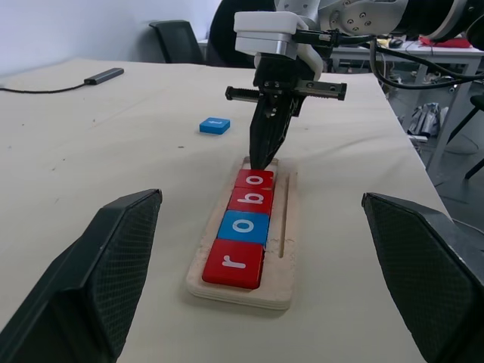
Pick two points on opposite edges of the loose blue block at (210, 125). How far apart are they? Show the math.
Physical span ~ 4.2 cm
Opposite edges: (199, 125), (229, 125)
Apparent span = 229 - 199 = 30 px
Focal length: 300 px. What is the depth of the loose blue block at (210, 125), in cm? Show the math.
Depth = focal length * physical span / apparent span = 300 * 4.2 / 30 = 42.0 cm
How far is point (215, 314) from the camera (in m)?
0.176
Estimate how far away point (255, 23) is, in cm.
22.2
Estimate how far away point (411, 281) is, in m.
0.075
